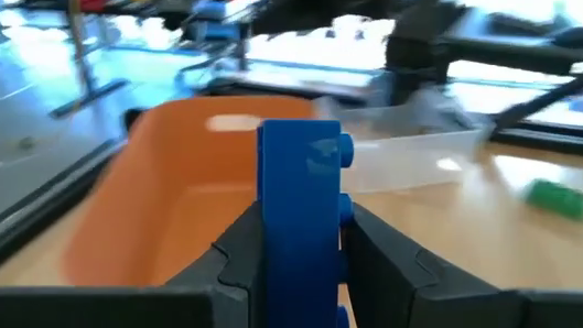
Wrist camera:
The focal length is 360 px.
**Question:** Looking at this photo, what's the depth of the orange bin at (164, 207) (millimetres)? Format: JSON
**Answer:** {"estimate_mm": 412}

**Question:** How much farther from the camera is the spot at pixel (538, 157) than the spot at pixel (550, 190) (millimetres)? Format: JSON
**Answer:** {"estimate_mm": 107}

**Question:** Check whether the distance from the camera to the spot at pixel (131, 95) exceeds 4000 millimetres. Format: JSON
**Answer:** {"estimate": false}

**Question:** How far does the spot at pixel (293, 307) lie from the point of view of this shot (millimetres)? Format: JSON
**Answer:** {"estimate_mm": 90}

